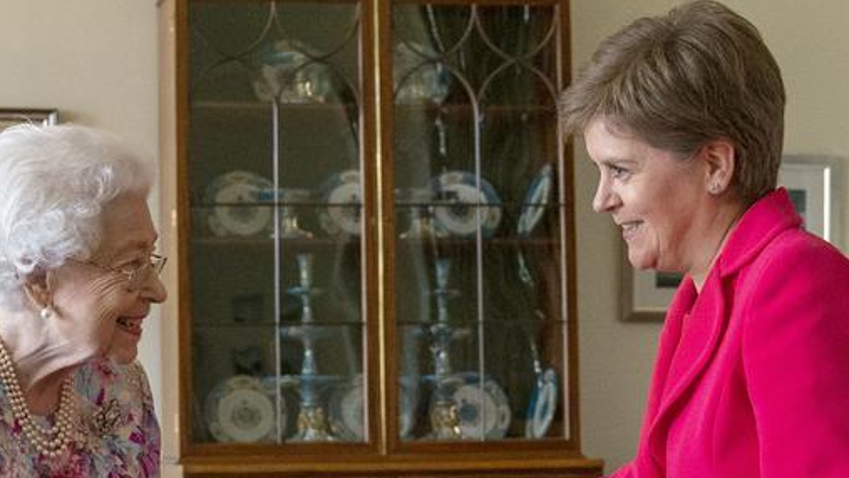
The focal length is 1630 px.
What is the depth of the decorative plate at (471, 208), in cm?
483.2
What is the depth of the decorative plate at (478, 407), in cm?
484.4
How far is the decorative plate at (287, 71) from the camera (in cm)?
472.7
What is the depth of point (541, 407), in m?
4.844
